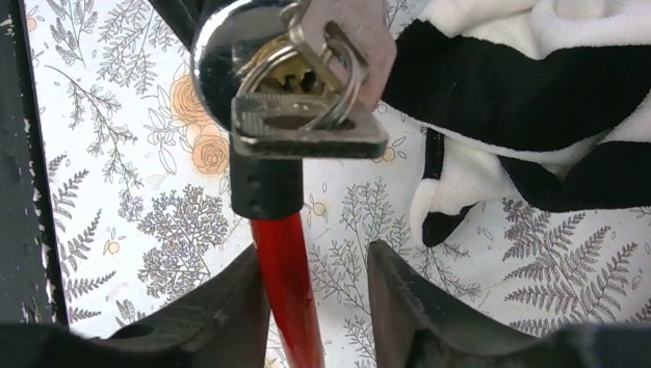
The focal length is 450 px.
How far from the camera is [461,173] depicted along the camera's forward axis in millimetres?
251

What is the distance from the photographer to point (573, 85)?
0.715 feet

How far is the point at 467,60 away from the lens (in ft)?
0.85

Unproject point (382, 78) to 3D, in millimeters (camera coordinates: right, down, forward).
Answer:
(9, -17, 72)

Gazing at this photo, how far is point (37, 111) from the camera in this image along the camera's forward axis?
0.31 meters

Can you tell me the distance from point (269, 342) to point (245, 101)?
253 mm

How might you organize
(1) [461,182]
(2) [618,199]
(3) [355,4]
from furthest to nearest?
(1) [461,182], (2) [618,199], (3) [355,4]

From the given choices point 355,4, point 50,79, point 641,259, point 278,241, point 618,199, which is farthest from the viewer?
point 50,79

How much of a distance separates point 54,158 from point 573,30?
0.32 meters

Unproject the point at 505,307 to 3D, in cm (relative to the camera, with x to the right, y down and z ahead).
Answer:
(11.5, 7.9, 28.5)

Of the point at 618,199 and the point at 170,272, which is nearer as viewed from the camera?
the point at 618,199

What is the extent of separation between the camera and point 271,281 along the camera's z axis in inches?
4.53

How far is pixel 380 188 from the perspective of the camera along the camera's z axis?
298mm

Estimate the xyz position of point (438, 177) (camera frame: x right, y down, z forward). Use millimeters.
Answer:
(62, -4, 249)

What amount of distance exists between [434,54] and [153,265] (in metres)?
0.22

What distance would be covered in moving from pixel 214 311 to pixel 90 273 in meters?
0.25

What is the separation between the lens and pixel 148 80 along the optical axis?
1.029 feet

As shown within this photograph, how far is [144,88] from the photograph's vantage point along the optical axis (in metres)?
0.31

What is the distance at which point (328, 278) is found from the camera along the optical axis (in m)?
0.29

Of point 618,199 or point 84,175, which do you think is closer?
point 618,199

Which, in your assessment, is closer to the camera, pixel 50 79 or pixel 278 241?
pixel 278 241

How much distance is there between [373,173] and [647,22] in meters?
0.16

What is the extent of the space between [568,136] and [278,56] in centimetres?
21.2
